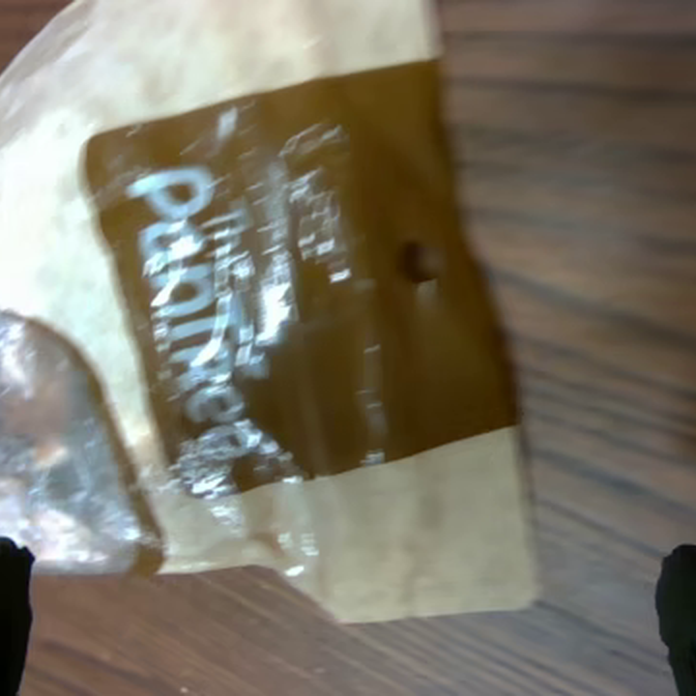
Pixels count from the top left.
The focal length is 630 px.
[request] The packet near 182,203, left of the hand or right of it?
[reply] Left, judging by the image.
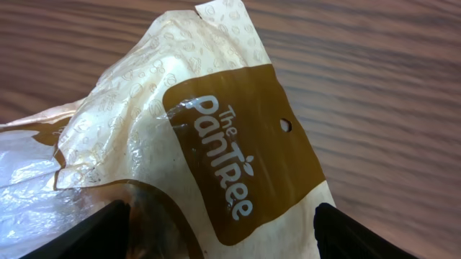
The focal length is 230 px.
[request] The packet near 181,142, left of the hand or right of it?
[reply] Left, judging by the image.
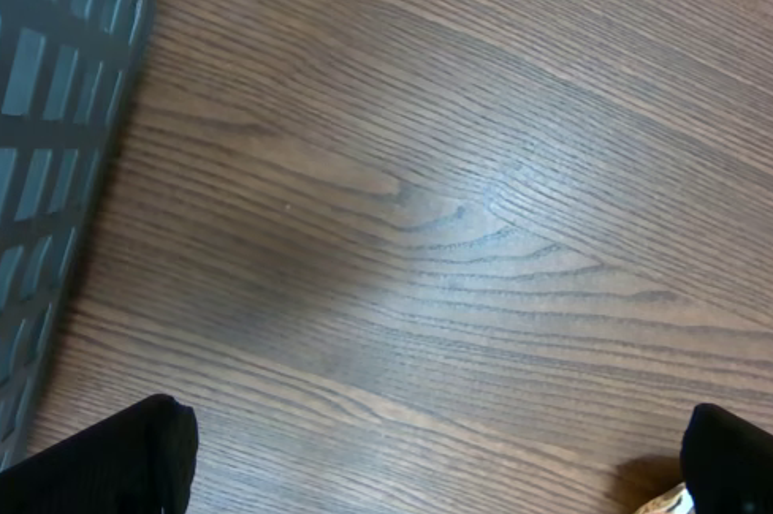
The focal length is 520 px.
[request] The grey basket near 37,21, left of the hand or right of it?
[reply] Left, judging by the image.
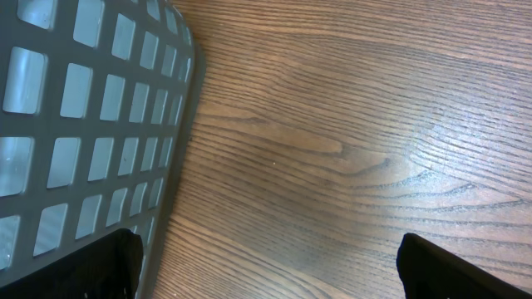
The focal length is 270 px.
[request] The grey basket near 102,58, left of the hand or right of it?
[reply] Left, judging by the image.
